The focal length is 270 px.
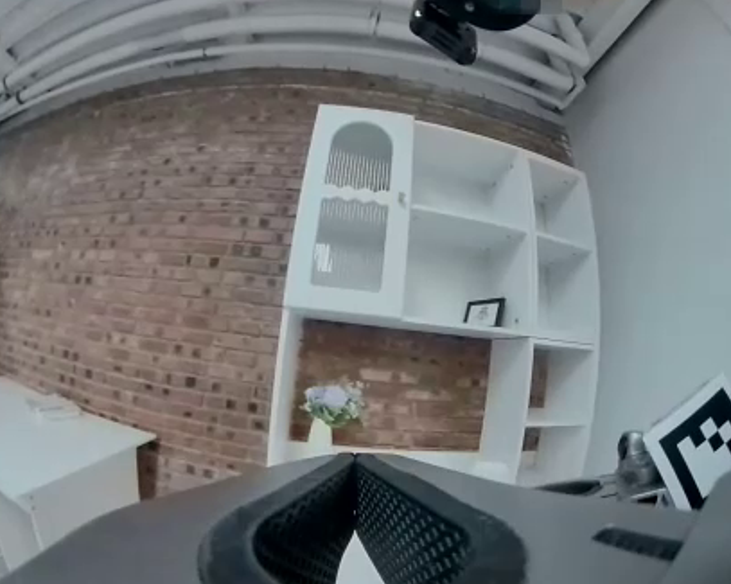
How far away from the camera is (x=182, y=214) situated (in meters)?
0.971

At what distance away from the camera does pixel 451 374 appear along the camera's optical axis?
3.180 ft

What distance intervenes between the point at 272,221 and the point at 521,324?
0.941 meters

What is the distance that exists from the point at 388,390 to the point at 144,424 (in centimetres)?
97.6

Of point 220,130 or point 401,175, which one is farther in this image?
point 220,130

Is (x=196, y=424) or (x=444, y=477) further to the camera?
(x=196, y=424)

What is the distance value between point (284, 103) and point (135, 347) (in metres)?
1.259

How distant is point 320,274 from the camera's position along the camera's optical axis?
66.8 centimetres

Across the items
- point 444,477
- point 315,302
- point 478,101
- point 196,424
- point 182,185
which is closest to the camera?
point 444,477

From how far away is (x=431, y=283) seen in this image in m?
0.954

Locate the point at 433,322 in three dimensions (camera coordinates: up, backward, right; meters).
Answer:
(-0.078, -0.691, 0.178)

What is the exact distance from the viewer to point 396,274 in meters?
0.682

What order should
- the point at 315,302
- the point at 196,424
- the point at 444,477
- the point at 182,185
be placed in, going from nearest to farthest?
1. the point at 444,477
2. the point at 315,302
3. the point at 196,424
4. the point at 182,185

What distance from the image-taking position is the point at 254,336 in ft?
3.007

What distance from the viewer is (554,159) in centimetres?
124.5

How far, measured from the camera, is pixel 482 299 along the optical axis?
37.92 inches

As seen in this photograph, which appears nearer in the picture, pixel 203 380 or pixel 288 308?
pixel 288 308

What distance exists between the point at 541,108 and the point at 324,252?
1674mm

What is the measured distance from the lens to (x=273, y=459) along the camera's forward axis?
595 millimetres

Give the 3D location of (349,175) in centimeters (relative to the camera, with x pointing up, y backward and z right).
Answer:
(32.6, -72.8, -4.3)

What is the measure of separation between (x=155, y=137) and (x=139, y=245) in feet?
1.893

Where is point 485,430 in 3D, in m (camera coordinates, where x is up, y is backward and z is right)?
(-0.480, -0.841, 0.432)

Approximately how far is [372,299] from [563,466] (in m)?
0.890
